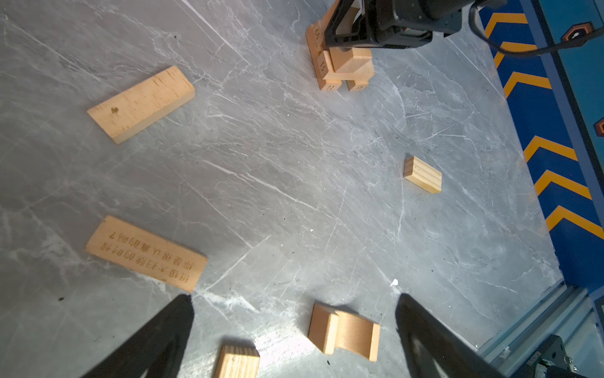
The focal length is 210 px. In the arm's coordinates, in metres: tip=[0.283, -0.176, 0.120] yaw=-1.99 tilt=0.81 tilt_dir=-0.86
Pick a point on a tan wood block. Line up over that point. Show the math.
Tan wood block: at (120, 243)
Where the gripper would land: (243, 274)
Offset right in the image ≈ -0.089 m
Offset up in the image ≈ 0.026 m
Image right, in the arm's axes = (cos(yaw), sin(yaw)) = (cos(-1.99), sin(-1.99)) = (-0.407, -0.913)
Image up, in the arm's axes = (-sin(yaw), cos(yaw)) = (0.913, -0.407)
Move = offset right × image right + offset up × image up = -0.089 × (-0.407, -0.913) + 0.026 × (0.913, -0.407) = (0.060, 0.071) m
New position = tip + move = (0.283, -0.176) + (0.060, 0.071) = (0.343, -0.105) m
Distance to move = √(0.060² + 0.071²) = 0.093 m
Lined up to begin with (within 0.02 m)? 0.093 ≥ 0.02, so no
